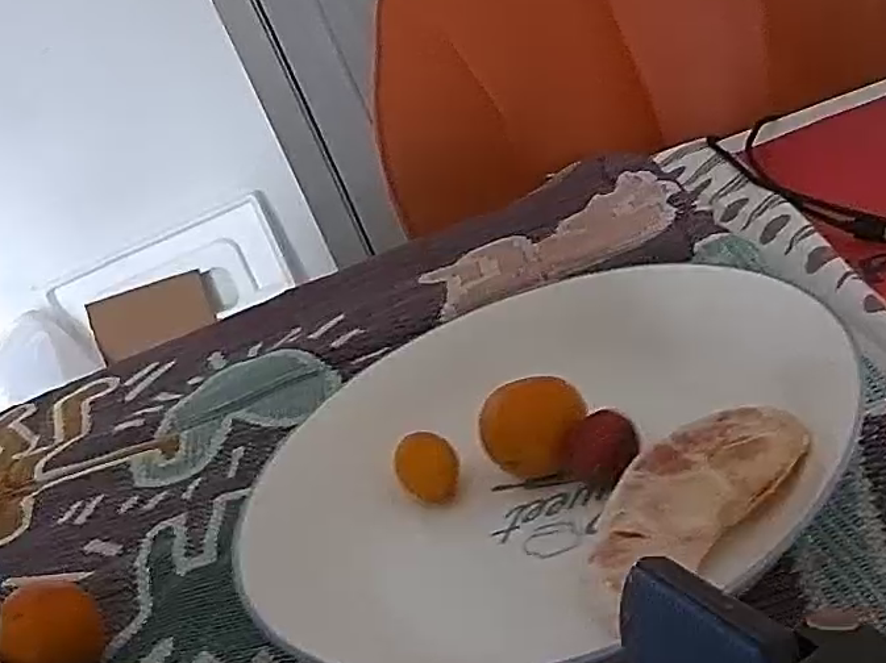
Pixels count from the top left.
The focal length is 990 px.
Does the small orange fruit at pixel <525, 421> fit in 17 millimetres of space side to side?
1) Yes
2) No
2)
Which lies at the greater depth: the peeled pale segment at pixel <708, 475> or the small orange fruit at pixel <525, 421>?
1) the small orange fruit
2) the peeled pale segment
1)
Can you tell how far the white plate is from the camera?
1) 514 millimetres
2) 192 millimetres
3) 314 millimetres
3)
